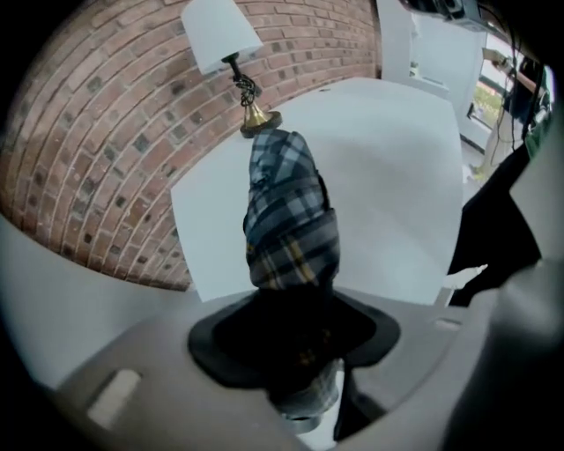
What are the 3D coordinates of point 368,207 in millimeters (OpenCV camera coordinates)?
(111, -22, 163)

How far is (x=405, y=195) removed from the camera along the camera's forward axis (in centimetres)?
15.5

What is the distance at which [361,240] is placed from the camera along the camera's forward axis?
14.7 cm

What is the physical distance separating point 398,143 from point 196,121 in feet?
1.749

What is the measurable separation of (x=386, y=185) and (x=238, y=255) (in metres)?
0.242

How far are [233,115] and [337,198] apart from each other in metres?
0.456

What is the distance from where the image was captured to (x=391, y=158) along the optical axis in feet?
0.627

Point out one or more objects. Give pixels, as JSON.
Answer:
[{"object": "folded umbrella", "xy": [288, 220]}]

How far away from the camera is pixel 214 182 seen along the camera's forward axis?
0.279 meters

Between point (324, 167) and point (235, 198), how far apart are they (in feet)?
0.548

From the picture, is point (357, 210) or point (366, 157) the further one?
point (366, 157)

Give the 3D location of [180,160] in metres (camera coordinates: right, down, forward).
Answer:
(-0.334, -0.198, 0.329)

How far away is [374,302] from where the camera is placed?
0.403ft

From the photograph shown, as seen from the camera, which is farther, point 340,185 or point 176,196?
point 176,196

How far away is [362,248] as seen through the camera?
5.61 inches

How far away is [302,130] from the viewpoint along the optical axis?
0.288m

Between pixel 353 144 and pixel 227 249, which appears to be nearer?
pixel 227 249

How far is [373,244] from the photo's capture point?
5.55 inches
